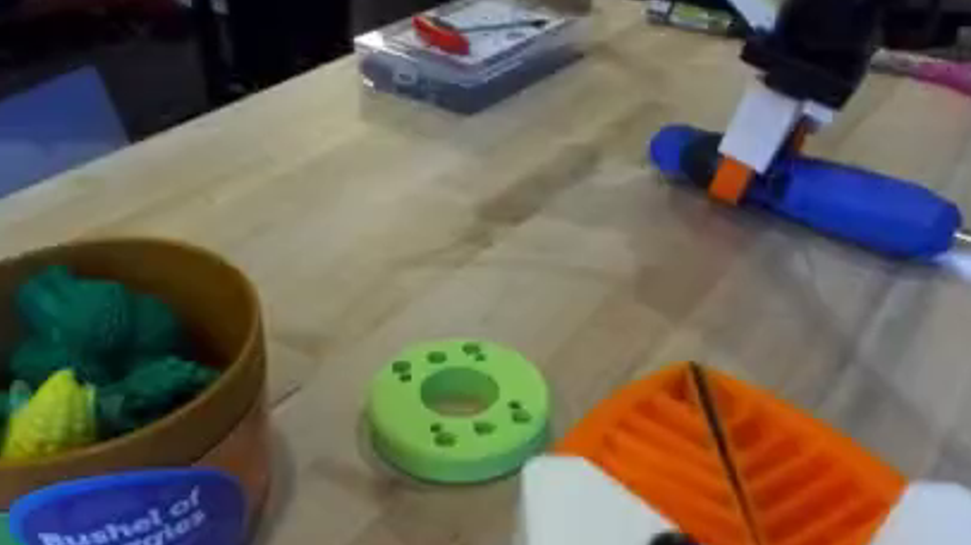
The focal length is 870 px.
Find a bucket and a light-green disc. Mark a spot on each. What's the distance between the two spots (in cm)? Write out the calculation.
Bucket: at (118, 519), depth ≈ 29.2 cm
Light-green disc: at (457, 402), depth ≈ 43.6 cm
Difference in the image plane ≈ 11.5 cm
Depth difference = 43.6 − 29.2 = 14.4 cm
Straight-line distance = √(difference in the image plane² + depth difference²) = √(11.5² + 14.4²) = 18.4 cm
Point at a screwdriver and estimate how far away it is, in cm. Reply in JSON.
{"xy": [866, 209], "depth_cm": 55.1}
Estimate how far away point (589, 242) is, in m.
0.569
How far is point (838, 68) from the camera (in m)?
0.499
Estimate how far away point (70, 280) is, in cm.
35.5
